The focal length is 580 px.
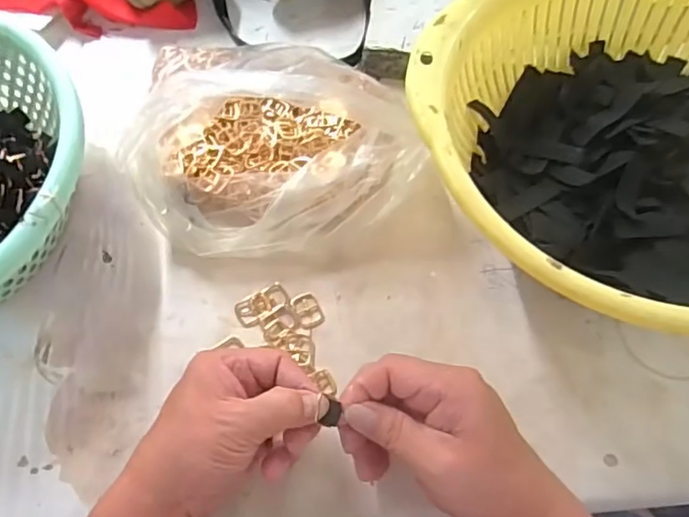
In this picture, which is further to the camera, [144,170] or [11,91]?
[11,91]

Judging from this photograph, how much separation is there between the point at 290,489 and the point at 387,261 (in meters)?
0.176

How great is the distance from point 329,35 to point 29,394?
0.389m

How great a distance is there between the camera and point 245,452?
0.968 feet

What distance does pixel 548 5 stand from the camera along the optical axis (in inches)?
17.65

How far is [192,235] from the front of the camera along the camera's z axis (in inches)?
16.43

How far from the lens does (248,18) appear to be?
55.5 cm

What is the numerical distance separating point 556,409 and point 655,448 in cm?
6.3

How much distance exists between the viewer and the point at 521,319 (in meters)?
0.419

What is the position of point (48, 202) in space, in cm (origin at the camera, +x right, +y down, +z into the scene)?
(-18.2, -3.3, 34.7)

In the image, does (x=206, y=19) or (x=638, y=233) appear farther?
(x=206, y=19)

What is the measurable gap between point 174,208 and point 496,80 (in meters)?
0.257

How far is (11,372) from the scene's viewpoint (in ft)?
1.290

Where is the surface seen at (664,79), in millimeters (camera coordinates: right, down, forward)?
(226, -125, 446)

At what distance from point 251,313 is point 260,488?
12.1 cm

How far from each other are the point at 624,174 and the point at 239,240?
276 millimetres

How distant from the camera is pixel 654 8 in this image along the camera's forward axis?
18.01 inches

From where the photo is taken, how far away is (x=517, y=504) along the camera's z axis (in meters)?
0.304

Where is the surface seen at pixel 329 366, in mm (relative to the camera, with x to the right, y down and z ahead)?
(-12, 76, 397)

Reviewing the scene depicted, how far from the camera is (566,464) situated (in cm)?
37.2

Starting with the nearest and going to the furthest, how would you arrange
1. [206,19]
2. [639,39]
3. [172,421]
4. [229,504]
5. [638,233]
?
[172,421] < [229,504] < [638,233] < [639,39] < [206,19]

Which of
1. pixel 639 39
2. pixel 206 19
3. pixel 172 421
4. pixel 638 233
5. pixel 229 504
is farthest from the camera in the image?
pixel 206 19

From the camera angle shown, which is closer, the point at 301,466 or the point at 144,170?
the point at 301,466
